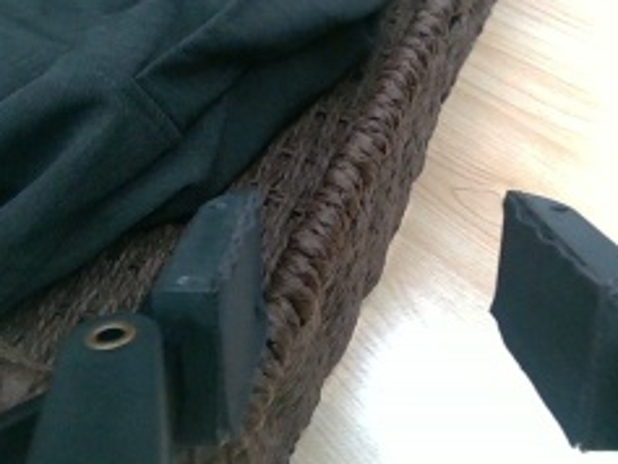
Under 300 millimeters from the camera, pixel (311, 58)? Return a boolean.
true
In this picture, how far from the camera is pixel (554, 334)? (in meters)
0.083 meters.
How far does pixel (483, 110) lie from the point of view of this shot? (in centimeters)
I'd estimate 26.8 centimeters.
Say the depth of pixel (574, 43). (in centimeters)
I'd estimate 28.5 centimeters.
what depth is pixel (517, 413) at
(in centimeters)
20.3 centimeters, roughly.
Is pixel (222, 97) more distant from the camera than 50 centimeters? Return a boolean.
false
